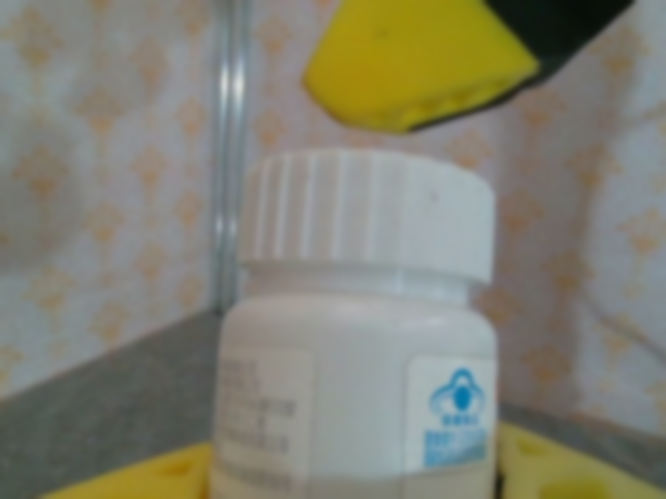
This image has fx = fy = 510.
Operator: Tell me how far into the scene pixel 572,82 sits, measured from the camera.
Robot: Roughly 559 millimeters.
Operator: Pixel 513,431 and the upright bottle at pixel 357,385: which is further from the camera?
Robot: Pixel 513,431 is farther.
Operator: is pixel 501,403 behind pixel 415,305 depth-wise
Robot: yep
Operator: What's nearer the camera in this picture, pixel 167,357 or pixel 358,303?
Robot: I'd say pixel 358,303.
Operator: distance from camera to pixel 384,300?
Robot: Looks like 63 millimeters.
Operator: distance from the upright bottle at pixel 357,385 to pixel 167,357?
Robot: Straight line: 615 millimeters.
